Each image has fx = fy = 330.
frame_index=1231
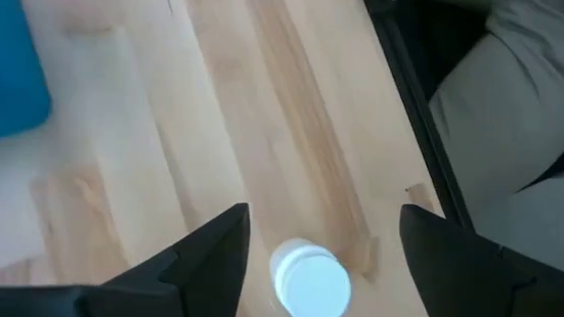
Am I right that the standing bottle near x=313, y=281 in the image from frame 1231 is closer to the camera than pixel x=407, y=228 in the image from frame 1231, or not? nope
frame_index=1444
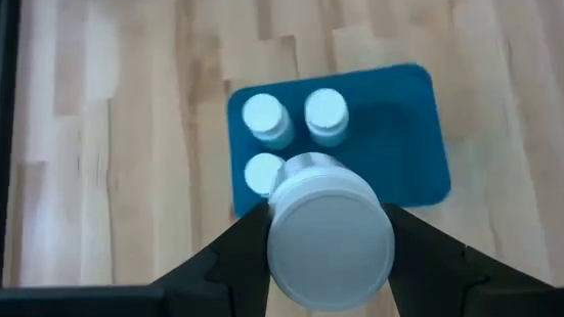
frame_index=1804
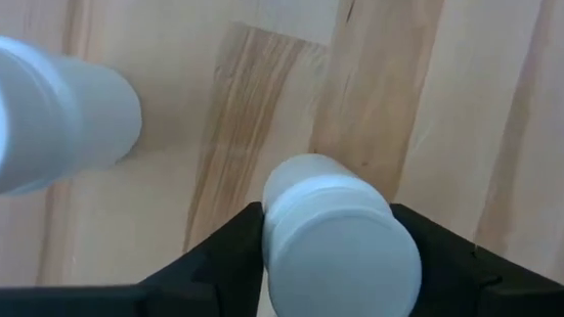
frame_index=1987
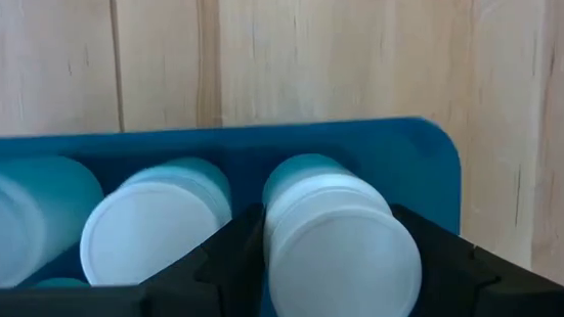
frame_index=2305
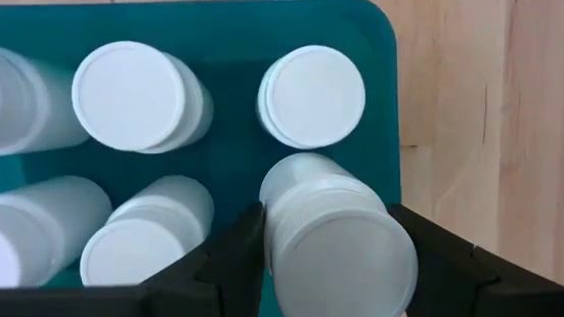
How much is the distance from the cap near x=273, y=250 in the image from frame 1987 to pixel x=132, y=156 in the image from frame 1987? Estimated: 90mm.
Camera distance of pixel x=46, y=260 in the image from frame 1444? 393mm or so.
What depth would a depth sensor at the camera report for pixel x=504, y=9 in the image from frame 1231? 459mm, roughly.
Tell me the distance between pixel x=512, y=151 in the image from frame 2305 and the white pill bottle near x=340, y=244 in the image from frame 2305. Roughly 194mm in a straight line.
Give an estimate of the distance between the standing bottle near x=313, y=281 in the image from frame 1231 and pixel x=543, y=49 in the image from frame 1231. Roughly 472mm in a straight line.
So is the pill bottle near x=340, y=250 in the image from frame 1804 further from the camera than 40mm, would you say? yep
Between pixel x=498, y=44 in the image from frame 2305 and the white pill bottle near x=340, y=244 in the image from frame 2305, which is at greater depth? My answer is pixel x=498, y=44 in the image from frame 2305.
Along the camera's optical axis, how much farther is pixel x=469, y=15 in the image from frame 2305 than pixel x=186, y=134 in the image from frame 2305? Approximately 76mm.
